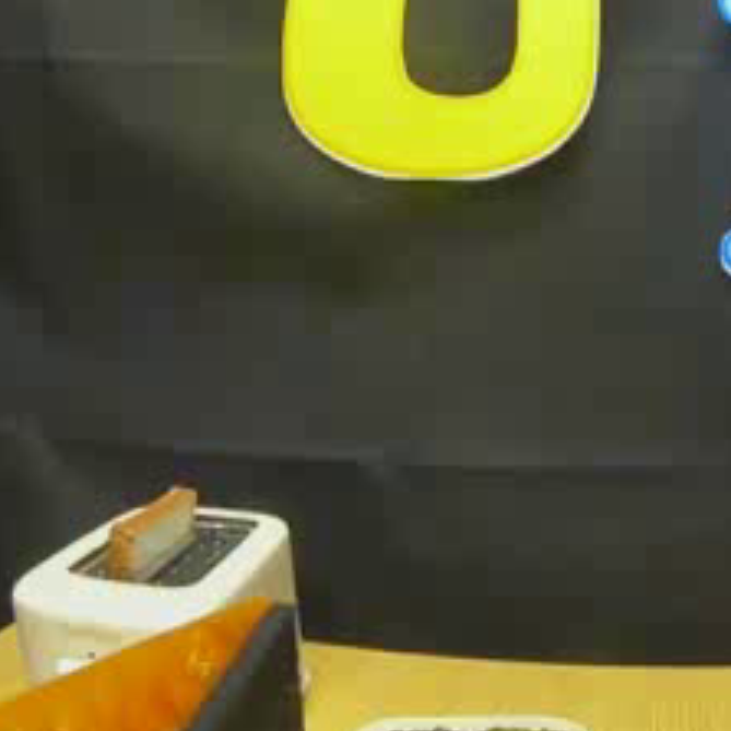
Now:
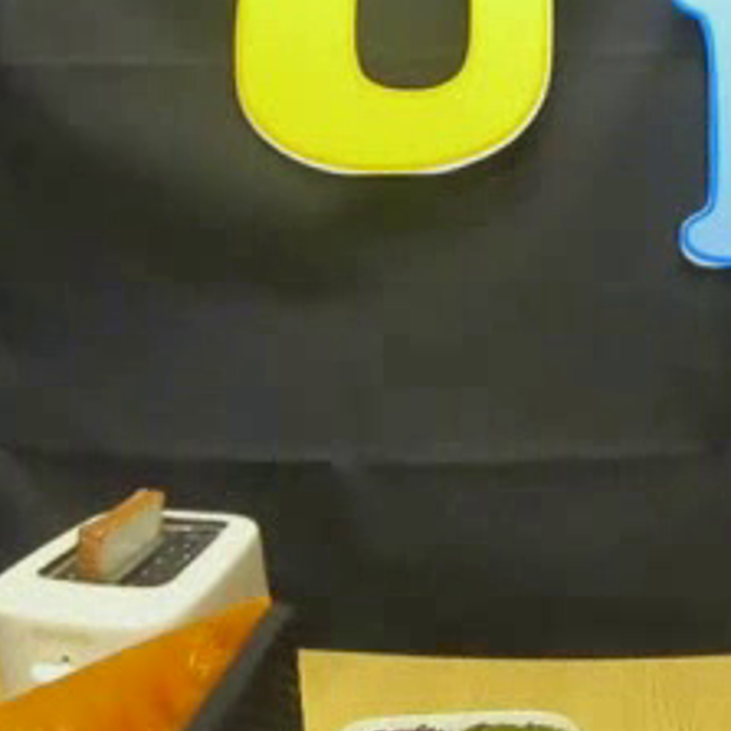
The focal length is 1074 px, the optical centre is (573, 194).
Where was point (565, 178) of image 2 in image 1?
[609, 187]
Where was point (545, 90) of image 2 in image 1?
[591, 99]
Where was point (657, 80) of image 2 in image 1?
[703, 92]
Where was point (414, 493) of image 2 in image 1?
[445, 496]
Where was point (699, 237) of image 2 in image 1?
out of view
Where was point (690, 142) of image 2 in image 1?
out of view
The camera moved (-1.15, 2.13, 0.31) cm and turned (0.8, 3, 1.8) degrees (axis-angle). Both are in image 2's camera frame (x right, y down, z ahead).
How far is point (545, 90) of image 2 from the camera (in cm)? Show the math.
Match in image 1: (591, 99)
Lens distortion: too large to triangulate
Depth ≈ 86.2 cm
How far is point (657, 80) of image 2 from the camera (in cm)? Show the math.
Match in image 1: (703, 92)
Lens distortion: too large to triangulate
Depth ≈ 87.1 cm
